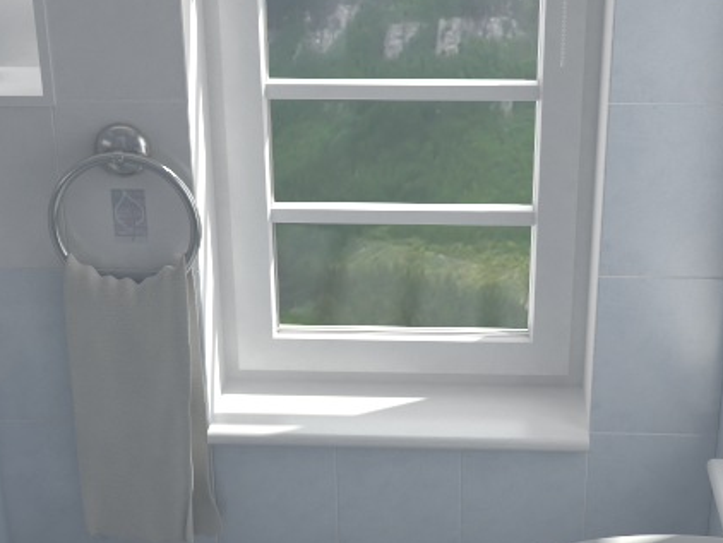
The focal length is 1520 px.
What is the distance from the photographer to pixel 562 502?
3.06 m

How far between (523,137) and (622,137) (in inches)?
10.8

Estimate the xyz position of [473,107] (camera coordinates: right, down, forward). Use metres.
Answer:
(0.22, -0.32, 2.98)

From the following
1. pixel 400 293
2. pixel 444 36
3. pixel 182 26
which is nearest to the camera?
pixel 182 26

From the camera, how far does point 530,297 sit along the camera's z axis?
3.11 metres

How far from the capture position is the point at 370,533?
123 inches

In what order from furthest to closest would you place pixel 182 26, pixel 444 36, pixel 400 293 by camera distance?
1. pixel 400 293
2. pixel 444 36
3. pixel 182 26

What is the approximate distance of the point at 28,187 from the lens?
9.47 feet

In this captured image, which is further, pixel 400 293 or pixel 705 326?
pixel 400 293

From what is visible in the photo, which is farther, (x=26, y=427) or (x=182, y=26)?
(x=26, y=427)

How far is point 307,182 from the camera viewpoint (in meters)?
3.06

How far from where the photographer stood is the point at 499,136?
2.99 m

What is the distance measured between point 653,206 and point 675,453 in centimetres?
52

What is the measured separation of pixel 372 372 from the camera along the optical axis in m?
3.19

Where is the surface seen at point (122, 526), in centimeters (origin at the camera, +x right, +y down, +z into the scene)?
(-49, 52, 308)

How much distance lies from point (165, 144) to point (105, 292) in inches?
11.9

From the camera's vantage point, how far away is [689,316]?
2885mm

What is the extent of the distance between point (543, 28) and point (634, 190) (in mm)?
358

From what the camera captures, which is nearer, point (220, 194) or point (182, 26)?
point (182, 26)

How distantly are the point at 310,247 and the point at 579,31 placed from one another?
69 centimetres

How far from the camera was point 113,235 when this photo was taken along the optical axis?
291 centimetres

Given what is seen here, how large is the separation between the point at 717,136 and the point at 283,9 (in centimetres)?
85

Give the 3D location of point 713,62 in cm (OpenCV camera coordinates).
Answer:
(62, -37, 270)
